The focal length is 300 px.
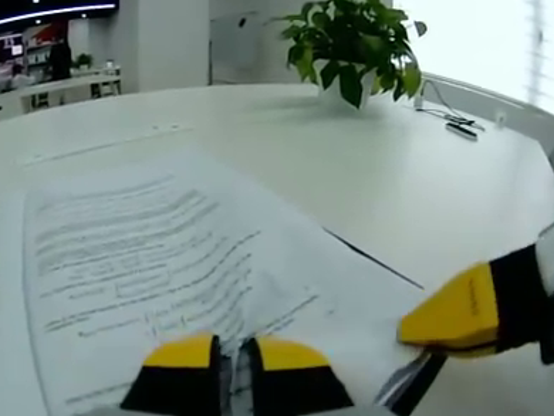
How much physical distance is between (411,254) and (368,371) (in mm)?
118

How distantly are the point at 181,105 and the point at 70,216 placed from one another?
1.752 ft

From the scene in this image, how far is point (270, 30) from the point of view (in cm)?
267.6

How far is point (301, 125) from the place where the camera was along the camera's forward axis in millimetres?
525

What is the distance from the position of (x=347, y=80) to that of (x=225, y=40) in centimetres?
306.1

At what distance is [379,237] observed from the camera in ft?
0.72

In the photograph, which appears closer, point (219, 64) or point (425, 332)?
point (425, 332)

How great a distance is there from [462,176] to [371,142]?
0.16 m

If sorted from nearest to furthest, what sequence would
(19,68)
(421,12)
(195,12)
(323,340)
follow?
(323,340), (421,12), (195,12), (19,68)

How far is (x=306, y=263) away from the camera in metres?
0.17

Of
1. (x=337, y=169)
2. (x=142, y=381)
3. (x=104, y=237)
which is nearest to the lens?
(x=142, y=381)

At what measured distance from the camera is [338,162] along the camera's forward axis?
14.40 inches

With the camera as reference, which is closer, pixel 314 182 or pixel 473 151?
pixel 314 182

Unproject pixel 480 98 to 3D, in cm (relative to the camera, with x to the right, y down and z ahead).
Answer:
(146.2, -73.5, 163.9)

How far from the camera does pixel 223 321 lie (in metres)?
0.13

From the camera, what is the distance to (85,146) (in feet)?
1.19

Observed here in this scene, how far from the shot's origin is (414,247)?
21.1 centimetres

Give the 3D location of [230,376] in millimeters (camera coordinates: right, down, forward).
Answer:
(-16, 66, 103)

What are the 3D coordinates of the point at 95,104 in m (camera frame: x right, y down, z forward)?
(-0.516, -0.303, 0.713)

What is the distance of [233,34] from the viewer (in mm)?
2968

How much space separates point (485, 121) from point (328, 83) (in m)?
1.17

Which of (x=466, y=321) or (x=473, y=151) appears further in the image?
(x=473, y=151)

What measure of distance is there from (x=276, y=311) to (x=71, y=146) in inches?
15.88
